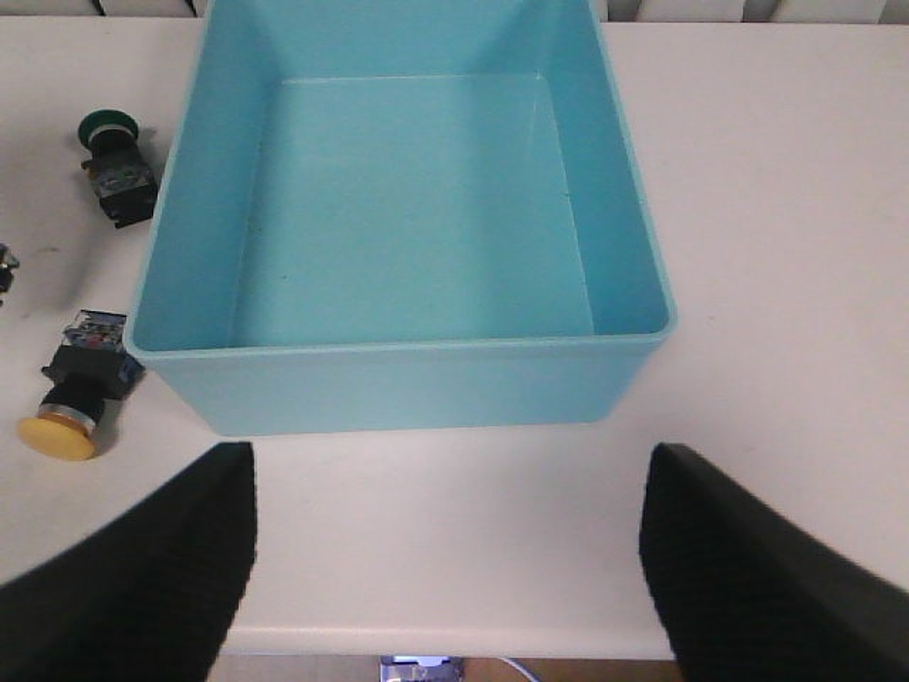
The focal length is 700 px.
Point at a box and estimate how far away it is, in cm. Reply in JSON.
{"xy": [402, 240], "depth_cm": 45.8}
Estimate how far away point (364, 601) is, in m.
0.346
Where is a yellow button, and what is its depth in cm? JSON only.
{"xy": [61, 439], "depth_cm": 36.4}
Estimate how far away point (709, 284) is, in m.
0.449
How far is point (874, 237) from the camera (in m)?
0.472
